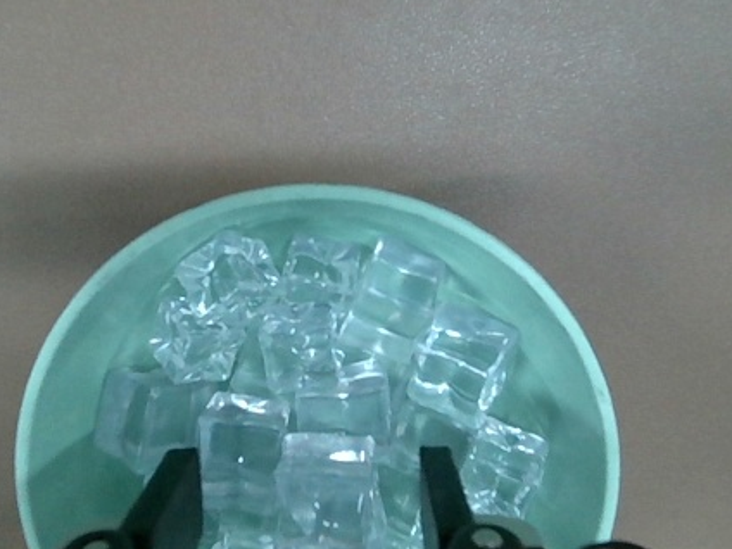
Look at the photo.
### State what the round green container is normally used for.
It is normally used for holding food or other small items.

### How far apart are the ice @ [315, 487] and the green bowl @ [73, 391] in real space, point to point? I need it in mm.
67 mm

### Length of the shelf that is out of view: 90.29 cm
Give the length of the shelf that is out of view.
90.29 cm

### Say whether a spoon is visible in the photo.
No, there isn't one.

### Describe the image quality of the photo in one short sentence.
The photo is somewhat soft and grainy, with dull lighting.

